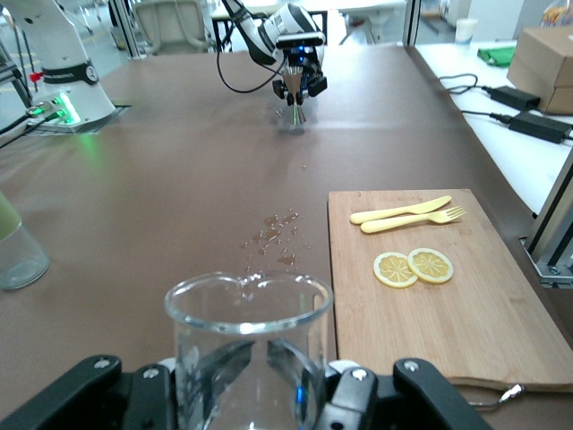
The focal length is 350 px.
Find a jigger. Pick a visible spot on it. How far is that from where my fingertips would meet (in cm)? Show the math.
Where the fingertips would meet: at (265, 342), depth: about 16.4 cm
Jigger: at (293, 75), depth: about 78.6 cm
Forward = object depth - fingertip depth = 78.6 - 16.4 = 62.2 cm
Right of the fingertips: about 2.1 cm
Down from the fingertips: about -38.0 cm
Total distance = sqrt(forward^2 + right^2 + down^2) = sqrt(62.2^2 + 2.1^2 + (-38.0)^2) = 72.9 cm
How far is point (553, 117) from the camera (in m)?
0.808
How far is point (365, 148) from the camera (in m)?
0.745
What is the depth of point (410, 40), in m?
1.391
